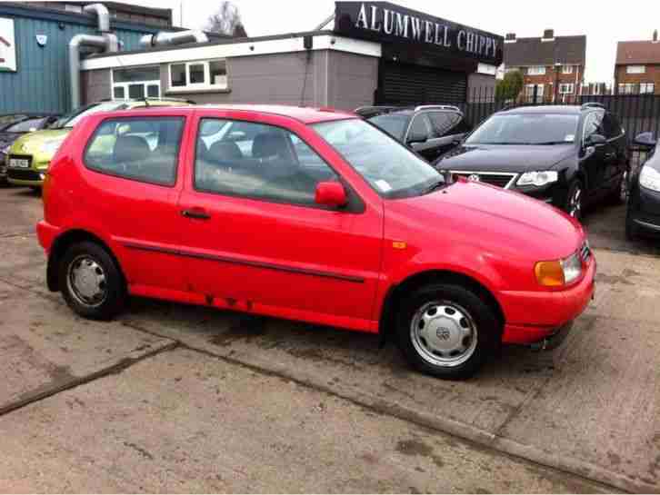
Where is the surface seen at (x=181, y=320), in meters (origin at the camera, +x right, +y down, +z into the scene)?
(-1.15, 0.56, 5.03)

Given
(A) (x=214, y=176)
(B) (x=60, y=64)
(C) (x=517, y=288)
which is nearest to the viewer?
(C) (x=517, y=288)

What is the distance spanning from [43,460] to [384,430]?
1.66m

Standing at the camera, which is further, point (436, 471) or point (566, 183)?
point (566, 183)

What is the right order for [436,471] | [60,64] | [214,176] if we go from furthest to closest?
1. [60,64]
2. [214,176]
3. [436,471]

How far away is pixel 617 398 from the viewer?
373 cm

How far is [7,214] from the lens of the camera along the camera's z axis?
959 centimetres

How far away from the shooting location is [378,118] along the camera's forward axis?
10727mm

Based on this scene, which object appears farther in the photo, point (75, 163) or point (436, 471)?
point (75, 163)

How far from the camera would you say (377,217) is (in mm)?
3867

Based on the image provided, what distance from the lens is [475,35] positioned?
20234mm

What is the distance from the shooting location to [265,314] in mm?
4324

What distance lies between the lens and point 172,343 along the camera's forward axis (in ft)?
14.9

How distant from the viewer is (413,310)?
3875mm

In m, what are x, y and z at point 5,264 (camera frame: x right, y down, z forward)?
(-3.35, 0.18, 6.70)

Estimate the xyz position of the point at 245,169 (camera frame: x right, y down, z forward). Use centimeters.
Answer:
(-56, -51, 428)

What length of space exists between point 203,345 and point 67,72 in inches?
766

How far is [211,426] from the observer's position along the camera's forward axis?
339 cm

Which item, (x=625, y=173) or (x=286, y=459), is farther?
(x=625, y=173)

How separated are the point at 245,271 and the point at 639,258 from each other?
4.74 metres

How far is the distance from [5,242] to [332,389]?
558cm

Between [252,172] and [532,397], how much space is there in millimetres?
2215

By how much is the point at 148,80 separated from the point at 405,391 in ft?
56.6
